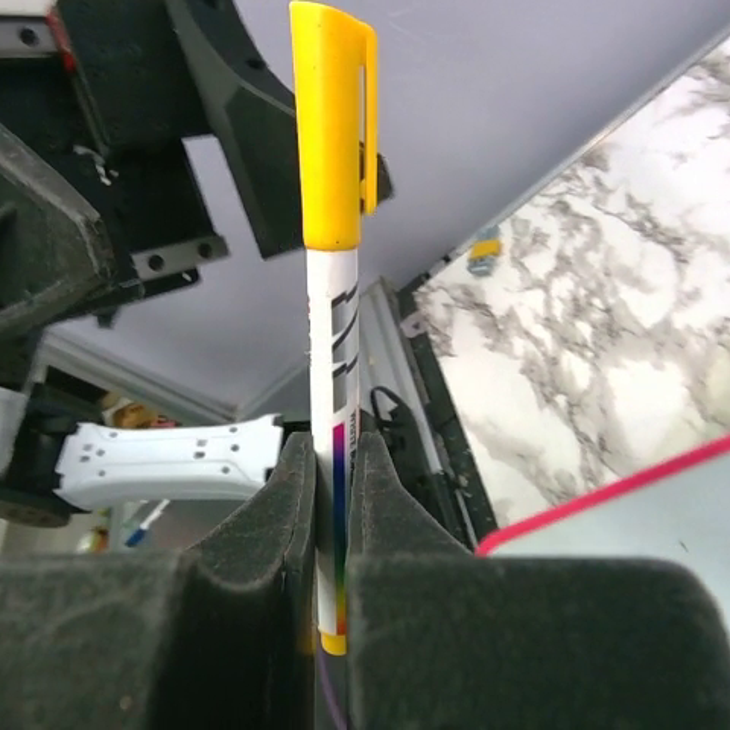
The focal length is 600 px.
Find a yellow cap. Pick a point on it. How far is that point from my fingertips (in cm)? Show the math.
Where the fingertips would meet: pixel (344, 447), depth ~ 14.9 cm
Yellow cap: pixel (336, 49), depth ~ 9.8 cm
Forward = object depth - fingertip depth = 9.8 - 14.9 = -5.1 cm
Right of the fingertips ~ 0.1 cm
Down from the fingertips ~ -7.2 cm
Distance = sqrt(forward**2 + right**2 + down**2) = sqrt((-5.1)**2 + 0.1**2 + (-7.2)**2) = 8.8 cm
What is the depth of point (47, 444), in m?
0.489
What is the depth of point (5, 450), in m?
0.456
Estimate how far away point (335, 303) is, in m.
0.115
